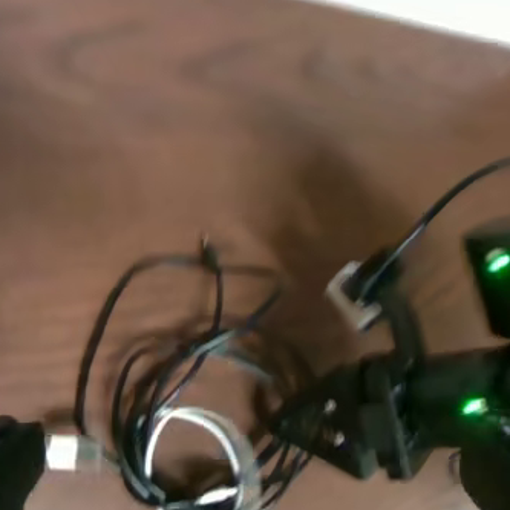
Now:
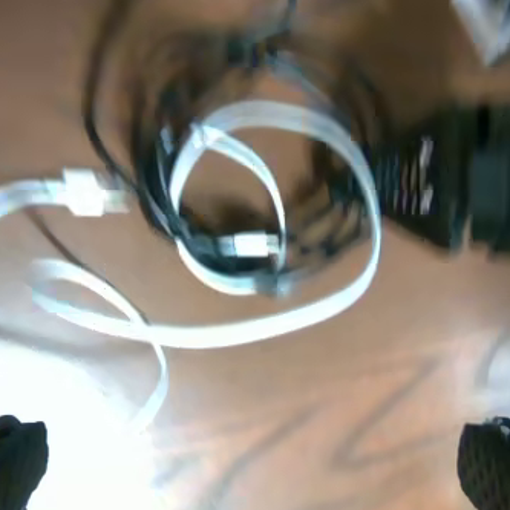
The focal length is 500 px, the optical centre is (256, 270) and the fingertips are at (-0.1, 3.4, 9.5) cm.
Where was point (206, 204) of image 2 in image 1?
[174, 466]
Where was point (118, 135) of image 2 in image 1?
[102, 425]
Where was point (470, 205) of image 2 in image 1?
[368, 443]
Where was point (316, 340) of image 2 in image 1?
out of view
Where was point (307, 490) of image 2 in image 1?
out of view
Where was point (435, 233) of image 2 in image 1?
[349, 467]
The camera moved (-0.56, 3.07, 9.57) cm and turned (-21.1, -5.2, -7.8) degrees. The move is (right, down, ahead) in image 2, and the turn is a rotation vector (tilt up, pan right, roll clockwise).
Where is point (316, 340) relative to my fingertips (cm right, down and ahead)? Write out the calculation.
Match in image 1: out of view, so can't triangulate
Estimated depth ≈ 30.9 cm
Right of the camera = (x − centre x) × depth / focal length = (316 − 256) × 30.9 / 500 = 3.7 cm
Down from the camera = (y − centre y) × depth / focal length = (340 − 270) × 30.9 / 500 = 4.3 cm
From the fingertips = (right, down, depth) − fingertips = (3.7, 4.3, 30.9) − (-0.1, 3.4, 9.5) = (3.8, 0.9, 21.4) cm
Between the fingers? no
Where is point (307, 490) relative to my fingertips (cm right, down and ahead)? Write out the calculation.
Match in image 1: out of view, so can't triangulate
Estimated depth ≈ 32.3 cm
Right of the camera ≈ 3.3 cm
Down from the camera ≈ 14.4 cm
From the fingertips = (right, down, depth) − fingertips = (3.3, 14.4, 32.3) − (-0.1, 3.4, 9.5) = (3.4, 11.0, 22.8) cm
Between the fingers? no
